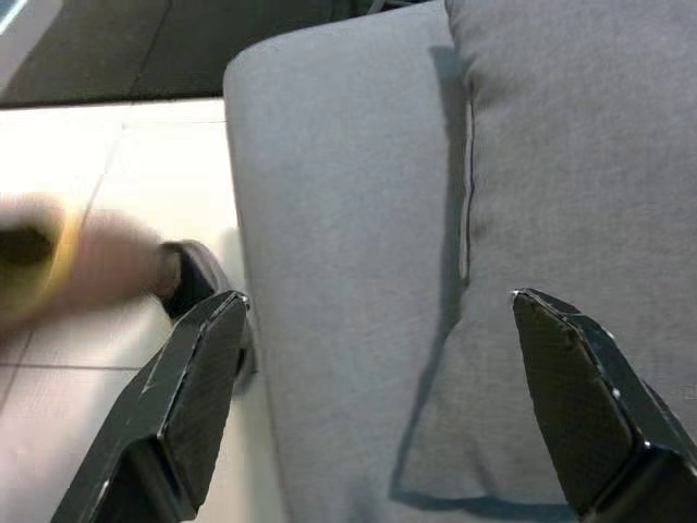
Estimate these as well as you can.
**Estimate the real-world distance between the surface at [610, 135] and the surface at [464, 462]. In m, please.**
about 0.170 m

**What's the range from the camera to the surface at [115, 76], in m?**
about 1.005 m

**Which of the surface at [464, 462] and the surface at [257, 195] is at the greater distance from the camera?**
the surface at [257, 195]

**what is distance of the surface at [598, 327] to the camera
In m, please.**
about 0.087 m

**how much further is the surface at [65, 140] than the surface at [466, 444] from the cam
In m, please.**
about 0.734 m

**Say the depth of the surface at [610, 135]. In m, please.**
about 0.217 m

